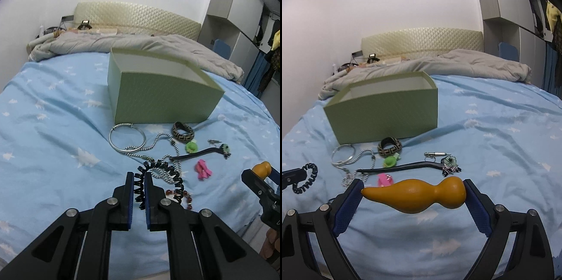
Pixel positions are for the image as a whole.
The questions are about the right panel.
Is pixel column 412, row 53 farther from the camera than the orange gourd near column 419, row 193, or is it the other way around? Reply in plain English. Between the orange gourd near column 419, row 193 and pixel column 412, row 53, the one that lies farther from the camera is pixel column 412, row 53.
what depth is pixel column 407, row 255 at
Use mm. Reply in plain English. Measured from the camera, pixel column 407, row 255 is 111 mm away.
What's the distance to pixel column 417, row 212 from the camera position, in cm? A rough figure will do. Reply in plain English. The distance from the camera to pixel column 417, row 212 is 9 cm.
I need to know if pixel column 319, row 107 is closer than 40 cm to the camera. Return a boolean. False
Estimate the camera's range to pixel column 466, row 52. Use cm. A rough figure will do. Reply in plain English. Pixel column 466, row 52 is at a depth of 106 cm.
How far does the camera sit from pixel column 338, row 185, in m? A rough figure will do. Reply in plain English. The depth of pixel column 338, row 185 is 0.19 m.
